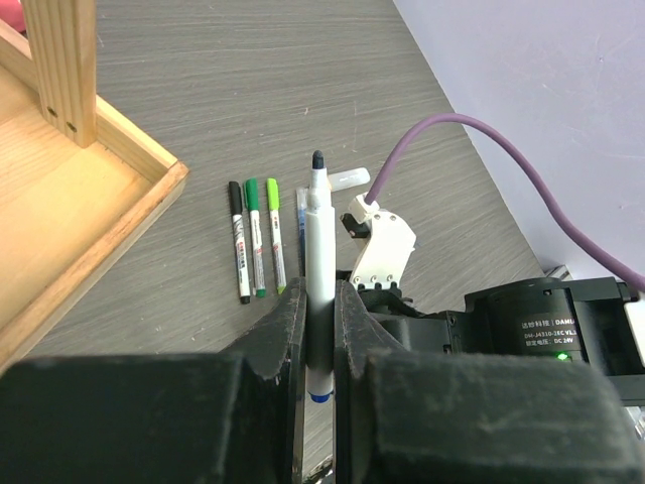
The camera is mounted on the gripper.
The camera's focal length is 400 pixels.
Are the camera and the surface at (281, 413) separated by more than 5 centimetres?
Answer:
yes
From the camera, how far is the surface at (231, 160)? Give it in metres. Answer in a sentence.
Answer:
From where the picture was taken, the surface at (231, 160) is about 0.473 metres away.
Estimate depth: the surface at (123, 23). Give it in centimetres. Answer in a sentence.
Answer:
The distance between the lens and the surface at (123, 23) is 46.4 centimetres.
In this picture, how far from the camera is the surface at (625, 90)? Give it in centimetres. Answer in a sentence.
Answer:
The camera is separated from the surface at (625, 90) by 58.7 centimetres.
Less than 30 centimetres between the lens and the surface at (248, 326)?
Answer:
no
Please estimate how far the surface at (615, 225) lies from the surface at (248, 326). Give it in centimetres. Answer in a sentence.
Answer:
A straight line from the surface at (615, 225) to the surface at (248, 326) would be 62.8 centimetres long.
